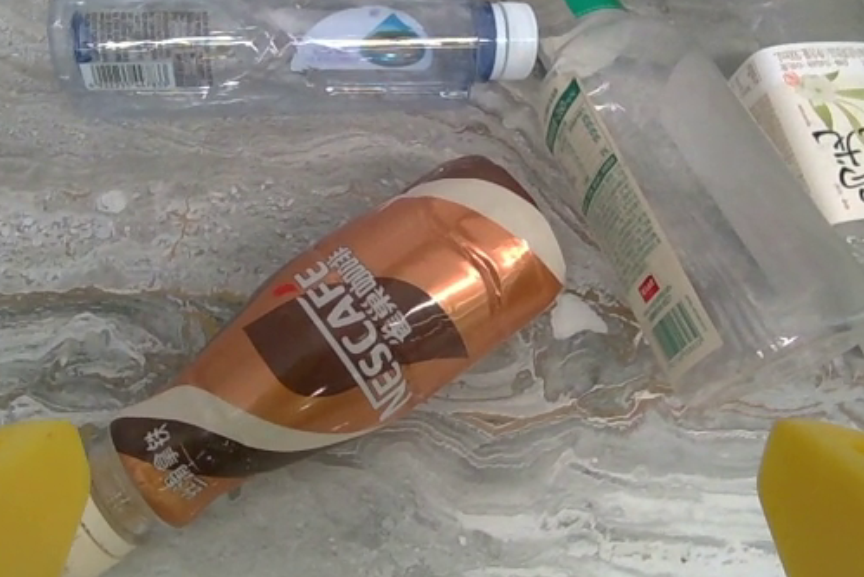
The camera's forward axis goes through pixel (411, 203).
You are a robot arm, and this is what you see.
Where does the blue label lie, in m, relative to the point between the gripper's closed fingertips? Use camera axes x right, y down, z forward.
[-0.017, -0.096, 0.163]

